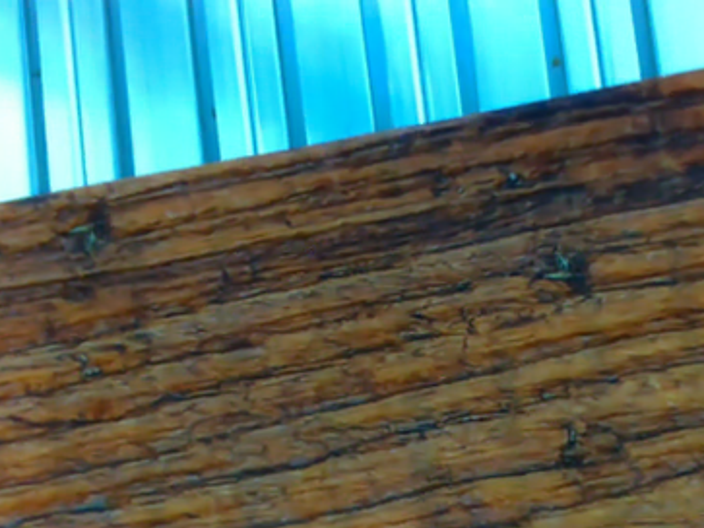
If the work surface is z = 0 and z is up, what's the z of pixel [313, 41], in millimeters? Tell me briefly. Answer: Its height is 0 millimetres.
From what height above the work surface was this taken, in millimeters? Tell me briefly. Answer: The camera is at 380 millimetres.
